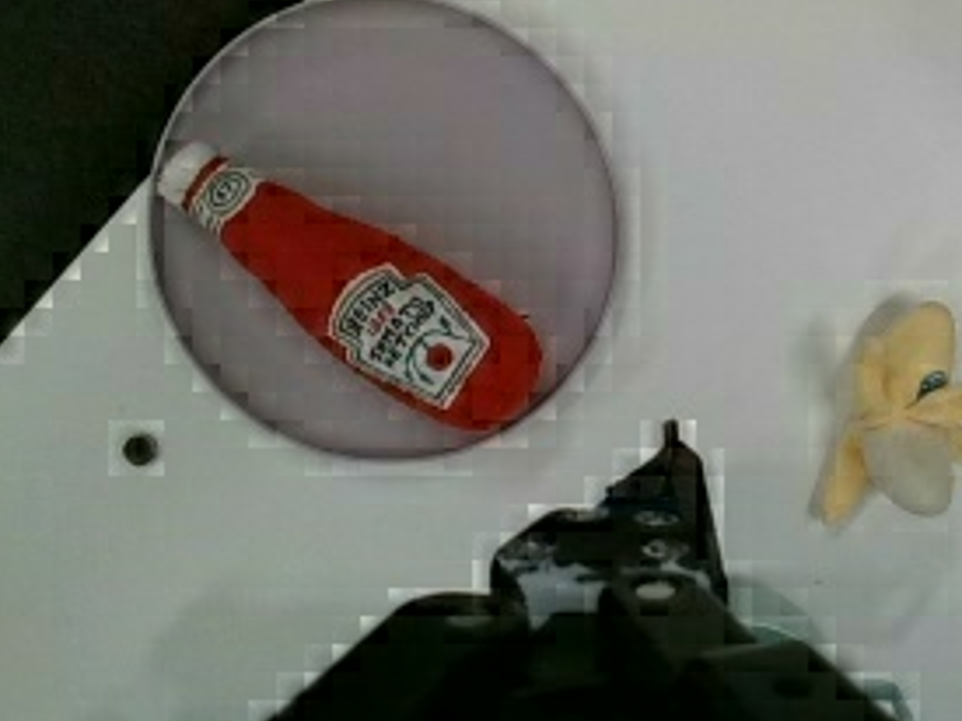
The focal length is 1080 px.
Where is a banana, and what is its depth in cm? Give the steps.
Pixel: (900, 414)
Edge pixels: (900, 502), (948, 315)
Span in the image = √((948 − 900)² + (502 − 315)²) = 193 px
Real span ≈ 10.4 cm
Depth = focal length × real span ÷ span in the image = 1080 × 10.4 ÷ 193 = 58.2 cm
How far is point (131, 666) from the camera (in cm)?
57.8
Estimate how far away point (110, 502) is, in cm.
57.8
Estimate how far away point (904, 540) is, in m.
0.590
